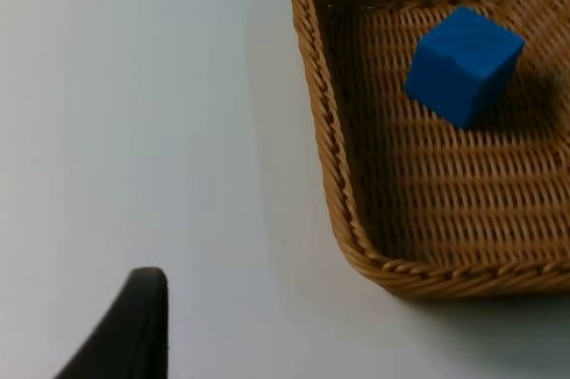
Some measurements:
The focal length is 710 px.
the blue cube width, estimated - 6.6 centimeters
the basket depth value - 44.8 centimeters
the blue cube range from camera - 45.8 centimeters
